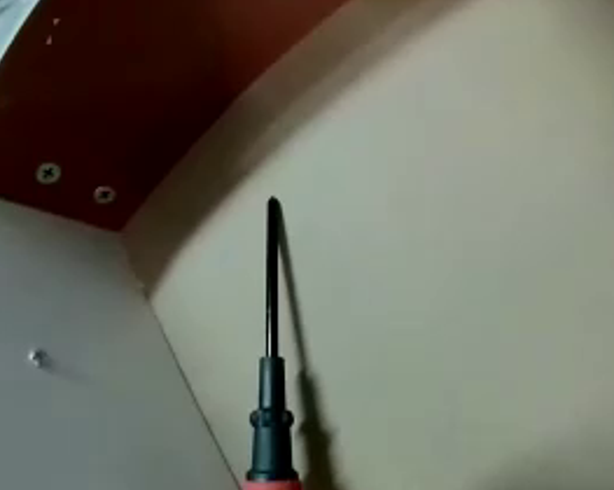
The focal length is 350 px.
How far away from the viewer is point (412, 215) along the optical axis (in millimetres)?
127

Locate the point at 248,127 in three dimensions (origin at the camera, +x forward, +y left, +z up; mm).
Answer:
(180, 28, 59)

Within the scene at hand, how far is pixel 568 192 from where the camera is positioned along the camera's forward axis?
0.11m

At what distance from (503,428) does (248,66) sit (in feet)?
0.63

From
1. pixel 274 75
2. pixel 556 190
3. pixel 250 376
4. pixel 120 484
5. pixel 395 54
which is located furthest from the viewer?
pixel 274 75

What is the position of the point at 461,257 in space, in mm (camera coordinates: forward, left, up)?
(114, -50, -2)

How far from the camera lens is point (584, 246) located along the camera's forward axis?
9.8cm

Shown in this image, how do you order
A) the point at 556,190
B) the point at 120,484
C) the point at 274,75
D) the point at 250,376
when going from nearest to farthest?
1. the point at 120,484
2. the point at 556,190
3. the point at 250,376
4. the point at 274,75

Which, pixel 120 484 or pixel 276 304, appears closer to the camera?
pixel 120 484

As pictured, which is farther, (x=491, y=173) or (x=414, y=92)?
(x=414, y=92)

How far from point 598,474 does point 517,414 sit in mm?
31

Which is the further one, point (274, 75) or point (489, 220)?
point (274, 75)

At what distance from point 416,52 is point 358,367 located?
131mm

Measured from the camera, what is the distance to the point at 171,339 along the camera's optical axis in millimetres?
160

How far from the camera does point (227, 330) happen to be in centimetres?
14.6

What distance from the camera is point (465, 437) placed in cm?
9.3

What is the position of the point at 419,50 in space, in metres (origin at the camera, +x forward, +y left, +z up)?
(0.150, -0.047, 0.084)

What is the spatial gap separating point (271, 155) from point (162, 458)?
0.447 feet

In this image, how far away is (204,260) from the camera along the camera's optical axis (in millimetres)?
166

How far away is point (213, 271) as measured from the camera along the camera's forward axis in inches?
6.31

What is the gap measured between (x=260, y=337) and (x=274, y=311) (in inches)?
0.55

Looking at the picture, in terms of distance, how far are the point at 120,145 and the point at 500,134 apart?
16.9 cm

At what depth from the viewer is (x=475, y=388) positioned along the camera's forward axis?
3.83 inches
